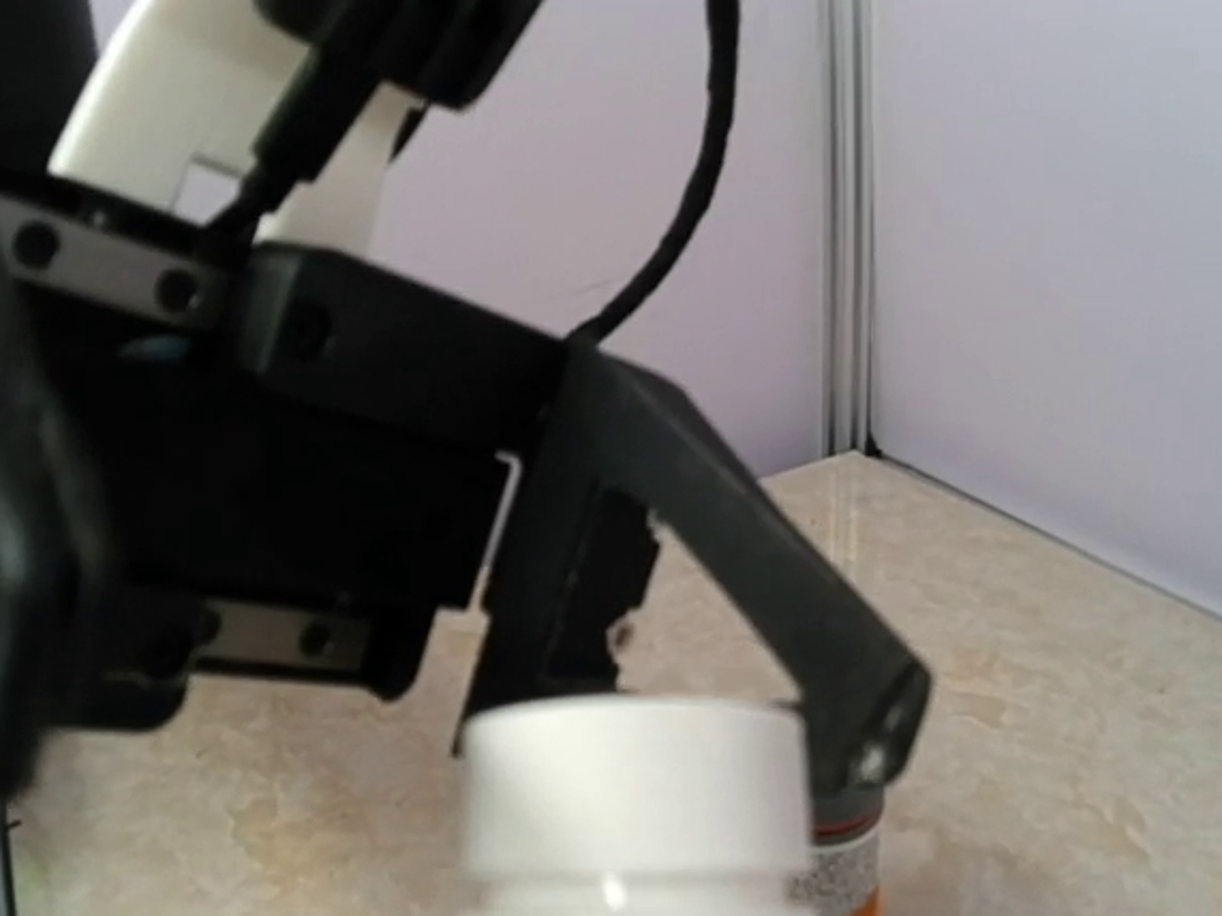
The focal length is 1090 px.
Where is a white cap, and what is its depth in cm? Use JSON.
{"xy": [593, 782], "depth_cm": 7.5}
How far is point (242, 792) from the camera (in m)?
0.568
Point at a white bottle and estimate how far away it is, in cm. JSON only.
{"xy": [636, 835], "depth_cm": 7.3}
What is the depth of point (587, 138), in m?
0.774
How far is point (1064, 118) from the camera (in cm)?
70.4
